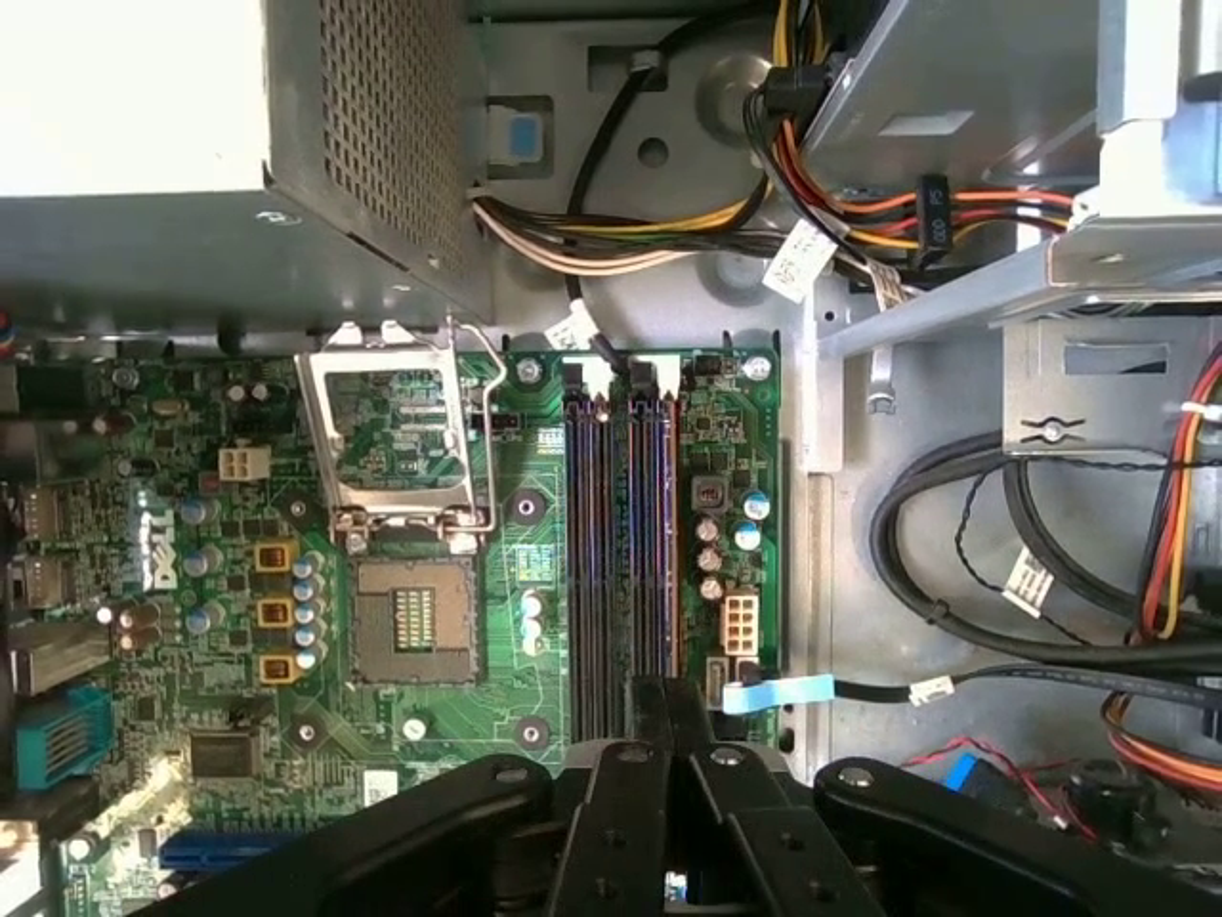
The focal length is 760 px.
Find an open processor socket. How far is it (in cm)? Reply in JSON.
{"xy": [405, 621], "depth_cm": 24.7}
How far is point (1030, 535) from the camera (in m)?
0.224
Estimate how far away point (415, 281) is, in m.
0.169
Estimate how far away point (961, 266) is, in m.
0.219
